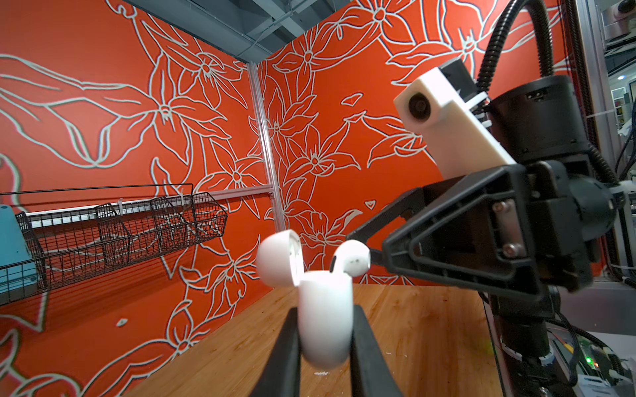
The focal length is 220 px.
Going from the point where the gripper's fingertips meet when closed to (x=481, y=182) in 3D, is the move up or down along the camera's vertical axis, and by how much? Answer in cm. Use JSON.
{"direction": "up", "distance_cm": 5.5}

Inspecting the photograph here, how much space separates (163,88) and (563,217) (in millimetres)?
903

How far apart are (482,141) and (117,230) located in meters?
0.731

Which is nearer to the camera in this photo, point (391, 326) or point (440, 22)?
point (391, 326)

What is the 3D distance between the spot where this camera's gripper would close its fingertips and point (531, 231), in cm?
11.9

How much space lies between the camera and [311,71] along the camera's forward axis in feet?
2.959

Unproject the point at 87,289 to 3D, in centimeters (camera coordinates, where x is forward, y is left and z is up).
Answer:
(50.0, 53.0, -20.8)

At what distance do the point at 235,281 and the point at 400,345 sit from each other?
59.4 centimetres

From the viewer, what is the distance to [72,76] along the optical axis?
1.698 feet

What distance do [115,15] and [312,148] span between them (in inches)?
26.70

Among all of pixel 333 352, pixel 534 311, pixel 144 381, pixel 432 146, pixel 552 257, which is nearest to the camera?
pixel 333 352

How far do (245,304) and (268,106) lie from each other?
79.0 centimetres

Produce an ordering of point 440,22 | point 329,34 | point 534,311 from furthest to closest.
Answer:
1. point 329,34
2. point 440,22
3. point 534,311

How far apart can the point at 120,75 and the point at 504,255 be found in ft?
2.838

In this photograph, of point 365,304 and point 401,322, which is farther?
point 365,304

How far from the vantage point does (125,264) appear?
0.452m

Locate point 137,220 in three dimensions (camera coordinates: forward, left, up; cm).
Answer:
(59.0, 49.4, -7.2)

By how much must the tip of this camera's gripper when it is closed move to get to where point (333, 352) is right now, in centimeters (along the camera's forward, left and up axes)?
(-2.2, -0.4, 0.2)

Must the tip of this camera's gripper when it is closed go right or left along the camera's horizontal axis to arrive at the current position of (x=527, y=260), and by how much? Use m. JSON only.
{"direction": "right", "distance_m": 0.105}

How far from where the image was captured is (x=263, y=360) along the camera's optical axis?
1.673ft

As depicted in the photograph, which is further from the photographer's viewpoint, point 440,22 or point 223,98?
point 223,98

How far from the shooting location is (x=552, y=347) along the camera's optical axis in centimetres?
38.2

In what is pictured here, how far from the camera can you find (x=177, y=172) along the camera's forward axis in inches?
27.20

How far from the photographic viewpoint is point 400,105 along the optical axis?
17.1cm

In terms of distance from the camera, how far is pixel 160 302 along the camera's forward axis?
61.2 centimetres

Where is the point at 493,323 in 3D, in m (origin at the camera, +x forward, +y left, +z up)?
(0.472, -0.360, -0.263)

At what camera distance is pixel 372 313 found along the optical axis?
59.9 centimetres
